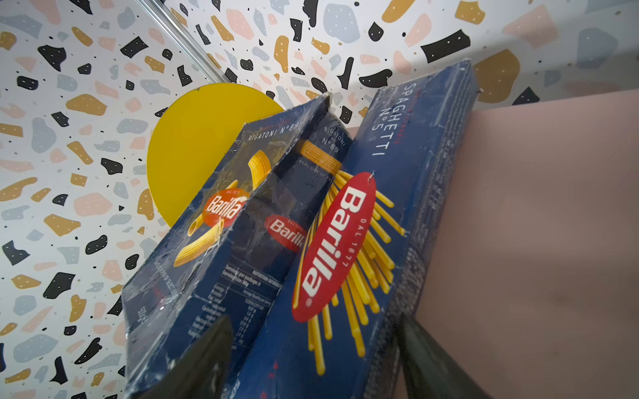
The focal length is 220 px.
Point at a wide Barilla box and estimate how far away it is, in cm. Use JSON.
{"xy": [324, 352], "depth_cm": 9.1}
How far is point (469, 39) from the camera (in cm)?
26.1
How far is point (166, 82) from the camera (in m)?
0.558
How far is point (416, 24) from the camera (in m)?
0.280
